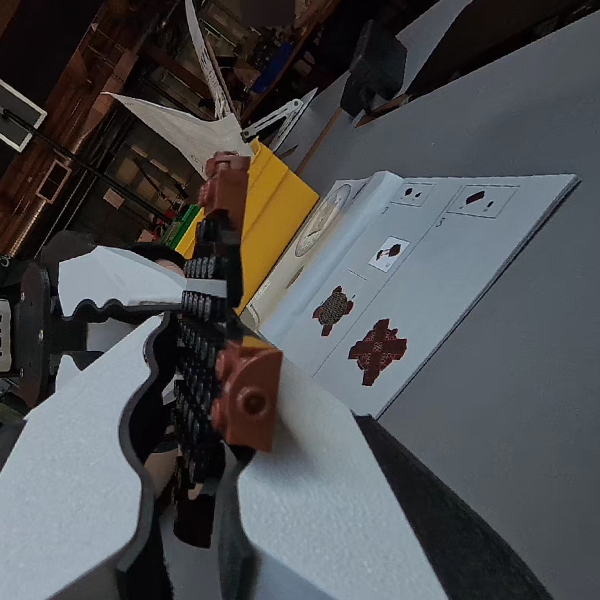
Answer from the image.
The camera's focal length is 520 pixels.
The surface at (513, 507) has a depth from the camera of 0.178 m.
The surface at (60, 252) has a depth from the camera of 0.219 m.
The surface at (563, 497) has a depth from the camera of 0.168 m.
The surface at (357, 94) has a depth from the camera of 0.738 m.
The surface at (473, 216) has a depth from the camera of 0.320 m.
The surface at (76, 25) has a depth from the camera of 4.800 m.
